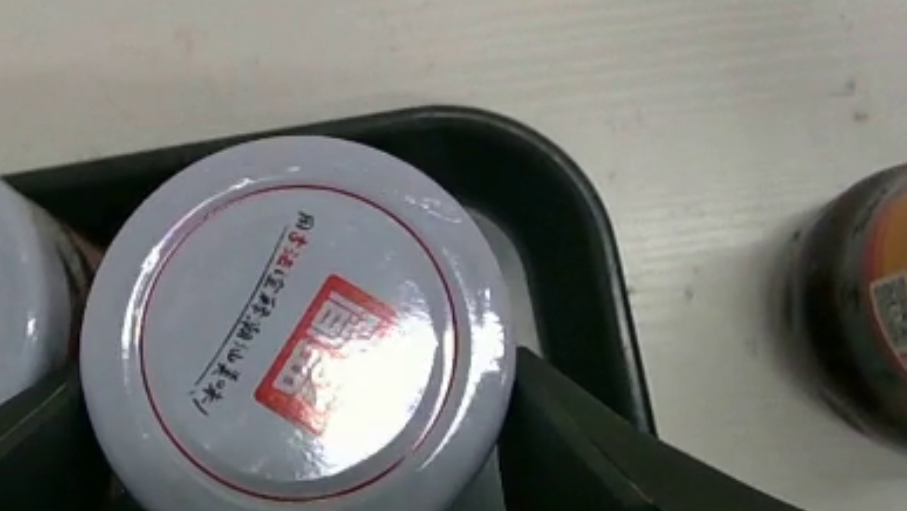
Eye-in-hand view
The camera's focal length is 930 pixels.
side shift to align with the pale-lidded jar near [284, 315]: Left by 0.2 centimetres.
camera depth of the pale-lidded jar near [284, 315]: 12.6 centimetres.
